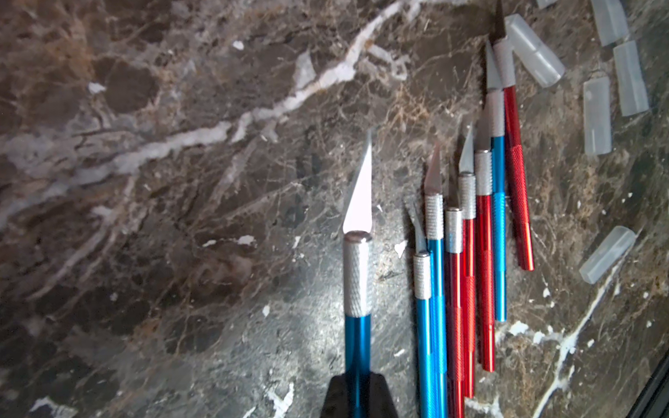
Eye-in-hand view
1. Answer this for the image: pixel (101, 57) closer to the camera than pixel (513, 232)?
Yes
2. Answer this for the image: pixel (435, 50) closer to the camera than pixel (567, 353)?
Yes
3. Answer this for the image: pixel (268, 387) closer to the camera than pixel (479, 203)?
Yes
